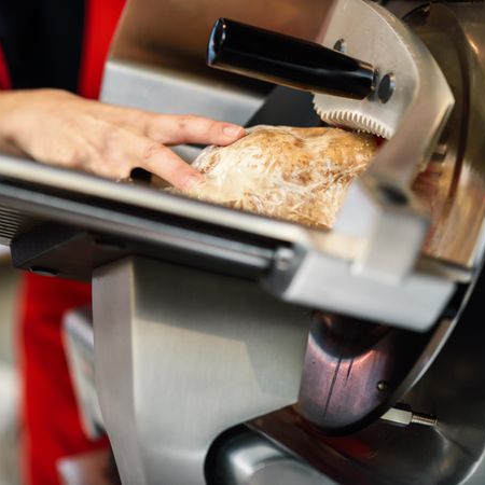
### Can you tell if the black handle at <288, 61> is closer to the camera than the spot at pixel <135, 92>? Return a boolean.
true

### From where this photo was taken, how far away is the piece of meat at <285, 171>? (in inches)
about 36.2 in

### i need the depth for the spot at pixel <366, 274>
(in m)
about 0.729 m

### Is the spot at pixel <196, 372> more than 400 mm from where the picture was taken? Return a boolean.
true

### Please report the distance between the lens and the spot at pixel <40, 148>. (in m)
about 1.047 m

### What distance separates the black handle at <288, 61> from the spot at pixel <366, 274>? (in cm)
about 21.6 cm

